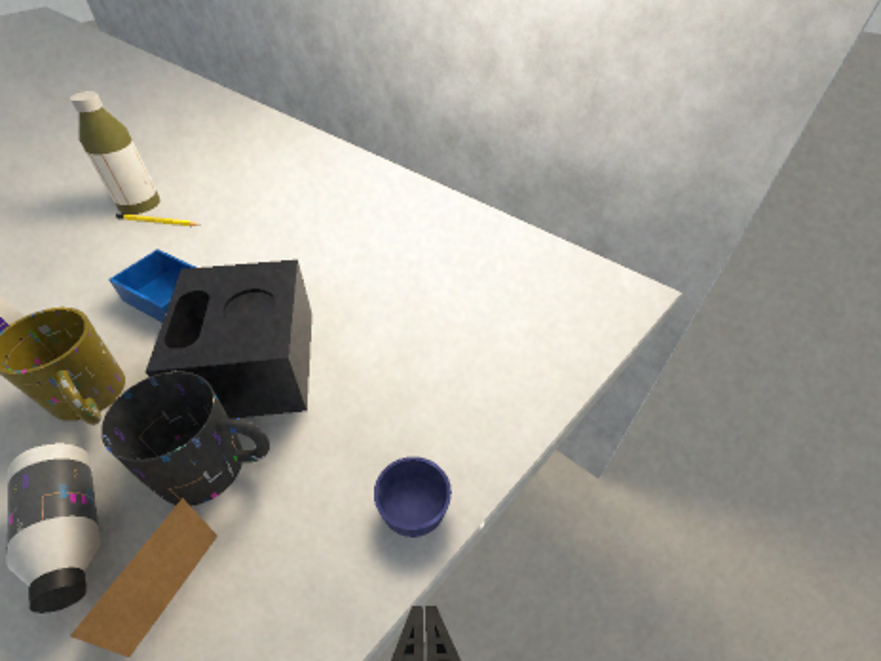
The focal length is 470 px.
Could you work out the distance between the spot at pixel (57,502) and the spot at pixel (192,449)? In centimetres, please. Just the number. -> 10
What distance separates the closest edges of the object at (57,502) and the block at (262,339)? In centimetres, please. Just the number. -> 7
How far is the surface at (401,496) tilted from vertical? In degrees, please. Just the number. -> 90
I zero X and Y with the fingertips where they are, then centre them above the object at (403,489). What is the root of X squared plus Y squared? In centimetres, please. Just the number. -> 12
